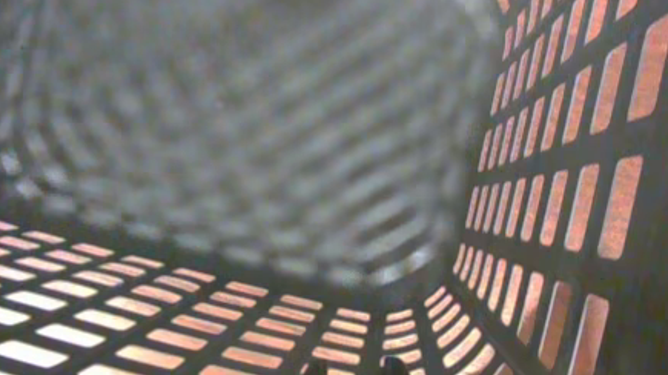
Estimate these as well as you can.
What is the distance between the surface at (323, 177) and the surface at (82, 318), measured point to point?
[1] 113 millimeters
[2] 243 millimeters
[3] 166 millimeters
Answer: 3
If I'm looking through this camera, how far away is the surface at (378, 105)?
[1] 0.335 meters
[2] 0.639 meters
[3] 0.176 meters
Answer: 1
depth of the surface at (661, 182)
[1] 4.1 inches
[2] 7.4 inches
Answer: 1
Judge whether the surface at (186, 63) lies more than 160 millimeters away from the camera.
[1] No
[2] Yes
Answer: 2
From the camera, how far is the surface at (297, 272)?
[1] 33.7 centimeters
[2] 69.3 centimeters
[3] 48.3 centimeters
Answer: 1
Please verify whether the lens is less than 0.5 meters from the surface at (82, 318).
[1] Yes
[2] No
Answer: 1
